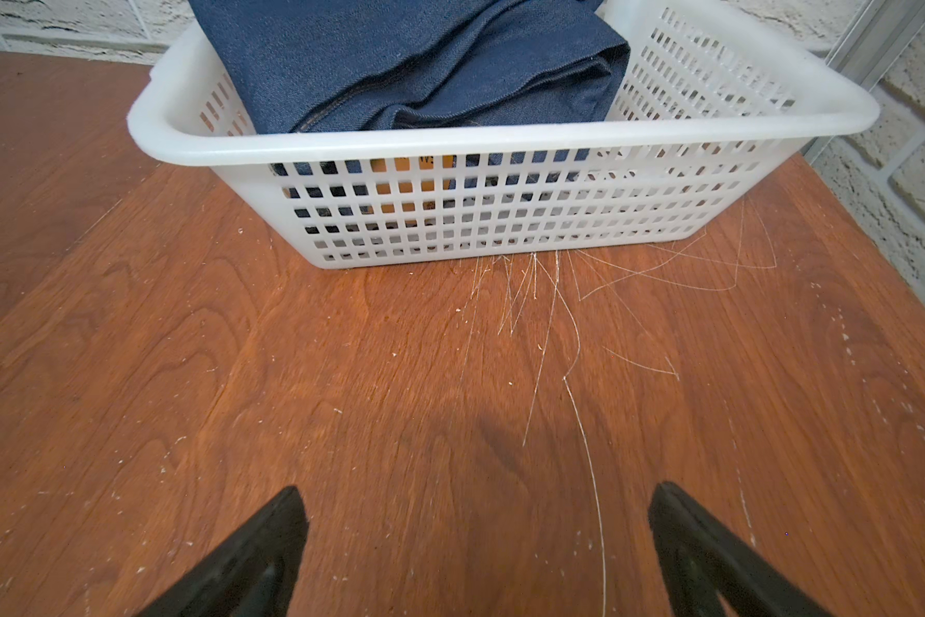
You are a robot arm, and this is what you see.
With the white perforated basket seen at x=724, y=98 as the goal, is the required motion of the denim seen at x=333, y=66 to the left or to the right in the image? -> right
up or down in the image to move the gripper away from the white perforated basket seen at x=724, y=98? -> down
